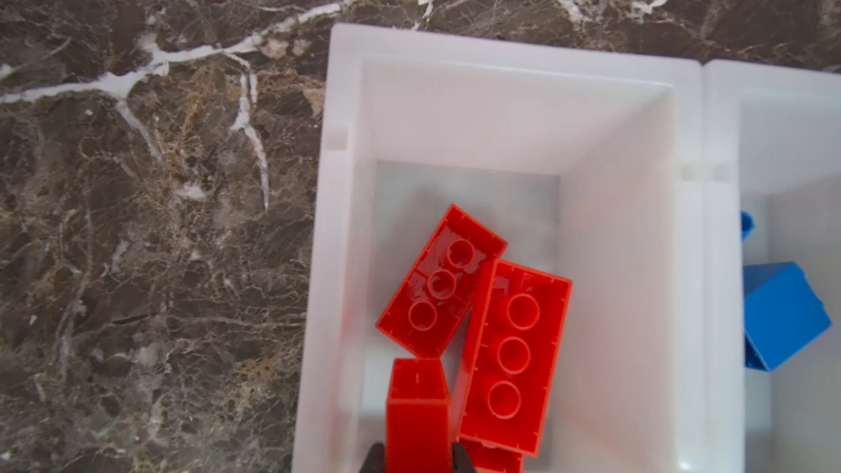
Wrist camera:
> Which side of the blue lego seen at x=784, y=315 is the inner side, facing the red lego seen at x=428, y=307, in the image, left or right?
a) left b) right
a) left
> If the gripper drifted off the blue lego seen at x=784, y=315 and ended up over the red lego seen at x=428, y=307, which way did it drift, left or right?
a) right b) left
b) left
